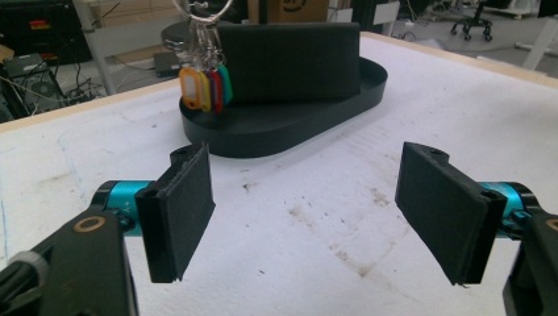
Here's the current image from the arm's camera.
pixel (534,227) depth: 6.3 centimeters
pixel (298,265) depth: 19.1 centimeters
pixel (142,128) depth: 33.0 centimeters
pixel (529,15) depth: 364.8 centimeters
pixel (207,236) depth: 20.9 centimeters
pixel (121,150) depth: 29.5 centimeters
